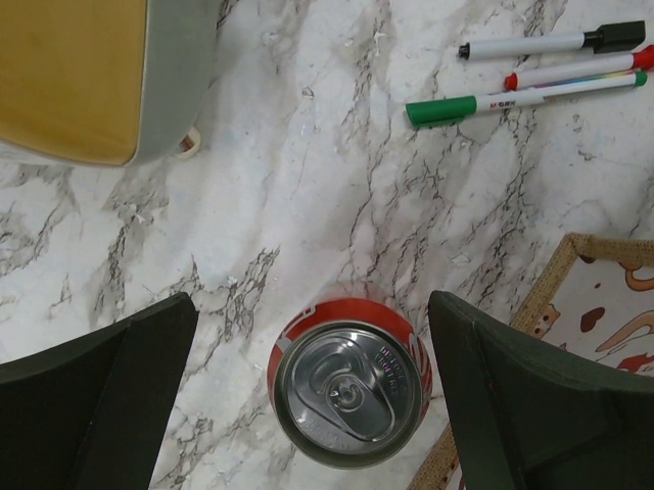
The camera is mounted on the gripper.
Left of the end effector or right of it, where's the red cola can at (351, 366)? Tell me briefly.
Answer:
That's right.
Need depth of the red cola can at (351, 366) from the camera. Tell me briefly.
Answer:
Approximately 14.3 cm.
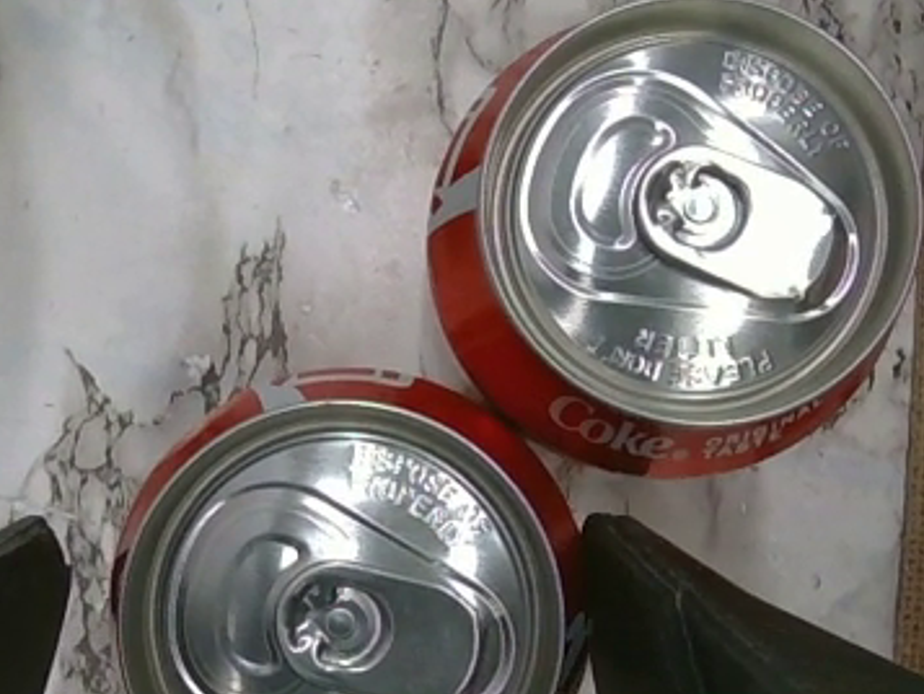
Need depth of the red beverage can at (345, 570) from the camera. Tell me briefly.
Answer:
Approximately 12.1 cm.
